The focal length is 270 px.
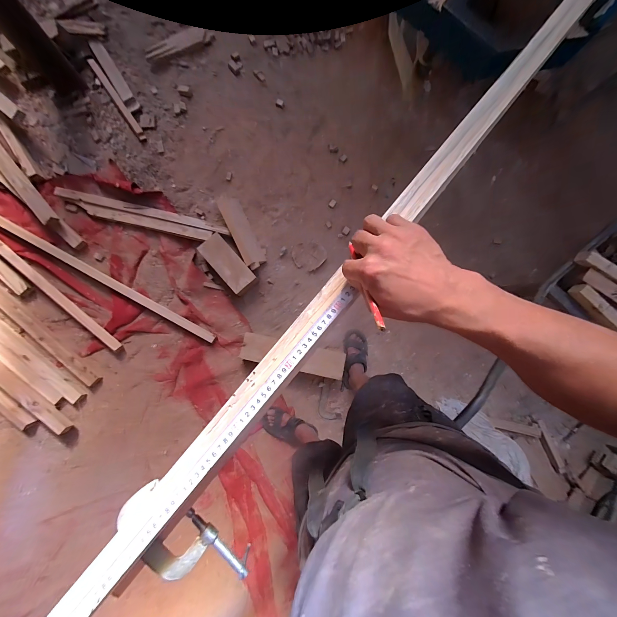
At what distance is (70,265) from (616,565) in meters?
1.698

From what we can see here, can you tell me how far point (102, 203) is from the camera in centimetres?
123.1

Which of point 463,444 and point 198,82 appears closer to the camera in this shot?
point 463,444

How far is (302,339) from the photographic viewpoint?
350 millimetres

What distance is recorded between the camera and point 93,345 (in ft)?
4.094

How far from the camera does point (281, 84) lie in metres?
1.379

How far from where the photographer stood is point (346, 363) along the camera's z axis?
4.110 feet

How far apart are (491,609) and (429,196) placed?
1.347 feet

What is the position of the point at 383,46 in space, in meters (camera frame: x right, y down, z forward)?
(0.383, -1.339, 1.370)

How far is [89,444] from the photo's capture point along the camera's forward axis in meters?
1.212

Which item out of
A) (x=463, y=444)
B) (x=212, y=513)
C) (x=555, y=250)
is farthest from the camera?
(x=555, y=250)

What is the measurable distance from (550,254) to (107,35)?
2.436 meters

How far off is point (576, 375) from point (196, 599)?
5.292ft

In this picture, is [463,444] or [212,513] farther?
[212,513]

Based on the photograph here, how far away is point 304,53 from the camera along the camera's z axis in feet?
4.658

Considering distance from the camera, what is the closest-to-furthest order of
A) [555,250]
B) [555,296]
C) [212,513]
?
[555,296] → [212,513] → [555,250]

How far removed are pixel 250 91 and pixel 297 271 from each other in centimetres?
94.2

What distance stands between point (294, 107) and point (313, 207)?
0.536 m

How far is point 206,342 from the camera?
47.93 inches

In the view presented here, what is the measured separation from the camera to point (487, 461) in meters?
0.411

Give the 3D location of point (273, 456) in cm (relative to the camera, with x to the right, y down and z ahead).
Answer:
(-15.7, 66.9, 121.2)

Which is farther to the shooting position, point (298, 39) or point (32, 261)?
point (298, 39)

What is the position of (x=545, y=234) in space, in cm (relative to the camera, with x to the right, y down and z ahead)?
(115.3, -36.1, 130.4)
